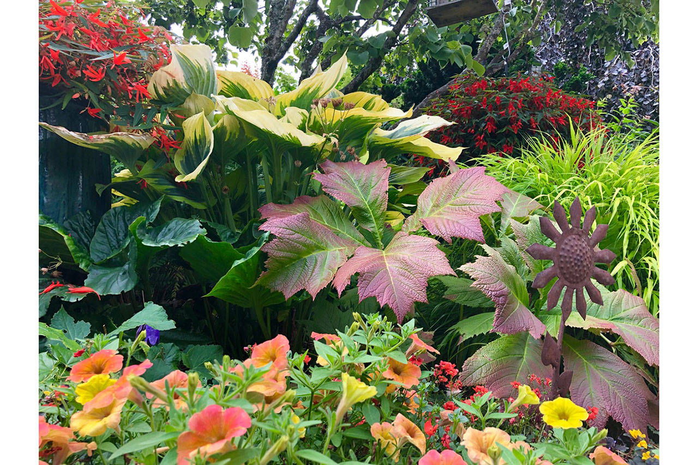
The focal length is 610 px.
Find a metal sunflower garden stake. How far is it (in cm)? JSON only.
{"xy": [570, 275], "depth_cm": 140.9}
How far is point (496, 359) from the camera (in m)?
1.622
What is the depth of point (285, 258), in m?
1.613
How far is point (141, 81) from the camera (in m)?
1.867
